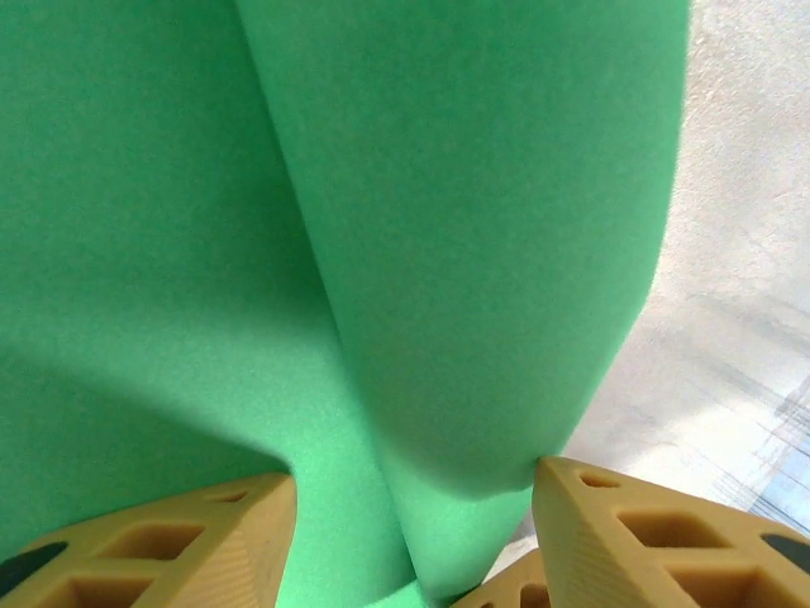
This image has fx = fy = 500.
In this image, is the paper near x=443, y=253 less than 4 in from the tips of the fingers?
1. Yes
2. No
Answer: 1
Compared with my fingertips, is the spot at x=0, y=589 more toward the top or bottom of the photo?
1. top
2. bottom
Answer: 2
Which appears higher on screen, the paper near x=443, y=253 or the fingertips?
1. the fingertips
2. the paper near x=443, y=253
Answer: 2
